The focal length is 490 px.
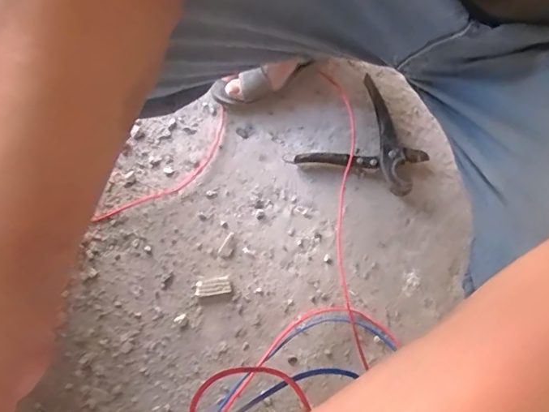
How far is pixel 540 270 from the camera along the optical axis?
21.8 cm

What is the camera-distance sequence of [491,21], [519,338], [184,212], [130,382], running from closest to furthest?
1. [519,338]
2. [491,21]
3. [130,382]
4. [184,212]

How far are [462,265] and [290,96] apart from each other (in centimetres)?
34.5

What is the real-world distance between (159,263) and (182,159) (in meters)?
0.150

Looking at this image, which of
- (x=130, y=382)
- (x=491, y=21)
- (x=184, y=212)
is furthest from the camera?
(x=184, y=212)

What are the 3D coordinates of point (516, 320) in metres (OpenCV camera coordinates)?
(0.101, 0.048, 0.202)

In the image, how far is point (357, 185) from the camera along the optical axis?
2.232ft

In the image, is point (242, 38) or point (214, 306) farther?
point (214, 306)

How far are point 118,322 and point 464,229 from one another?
46.9 centimetres

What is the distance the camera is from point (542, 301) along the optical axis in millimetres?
204

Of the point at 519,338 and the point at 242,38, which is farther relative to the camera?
the point at 242,38

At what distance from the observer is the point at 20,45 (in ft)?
0.751

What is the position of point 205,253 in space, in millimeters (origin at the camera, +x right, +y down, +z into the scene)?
(-91, 63, 650)

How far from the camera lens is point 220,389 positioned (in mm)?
596

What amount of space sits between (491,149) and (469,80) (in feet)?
0.240

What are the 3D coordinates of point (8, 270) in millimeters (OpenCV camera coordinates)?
(-111, 27, 206)

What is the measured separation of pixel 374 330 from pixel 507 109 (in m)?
0.350

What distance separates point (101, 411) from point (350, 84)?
565mm

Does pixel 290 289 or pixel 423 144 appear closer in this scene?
pixel 290 289

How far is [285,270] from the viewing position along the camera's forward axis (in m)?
0.645

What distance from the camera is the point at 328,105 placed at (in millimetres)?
735

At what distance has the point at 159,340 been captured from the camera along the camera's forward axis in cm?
61.3

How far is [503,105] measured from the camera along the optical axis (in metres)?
0.365
